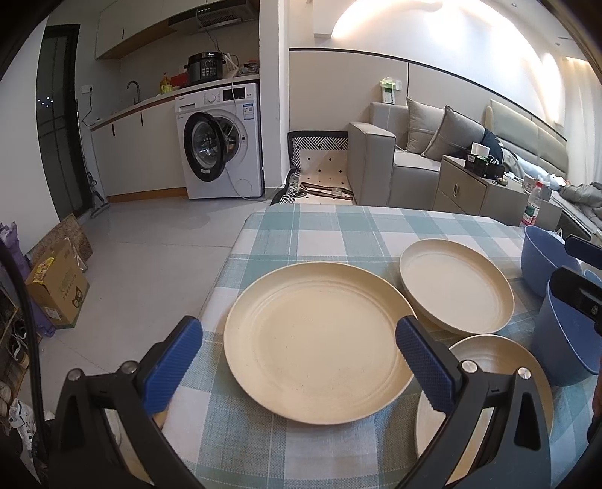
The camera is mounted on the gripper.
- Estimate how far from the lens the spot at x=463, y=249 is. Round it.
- ~13 in
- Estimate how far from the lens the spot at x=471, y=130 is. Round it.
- ~45 in
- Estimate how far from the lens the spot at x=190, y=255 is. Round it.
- ~44 in
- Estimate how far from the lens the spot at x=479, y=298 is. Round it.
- ~10 in
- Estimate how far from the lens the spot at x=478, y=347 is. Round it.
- ~7 in
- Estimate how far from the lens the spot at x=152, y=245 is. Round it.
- ~47 in
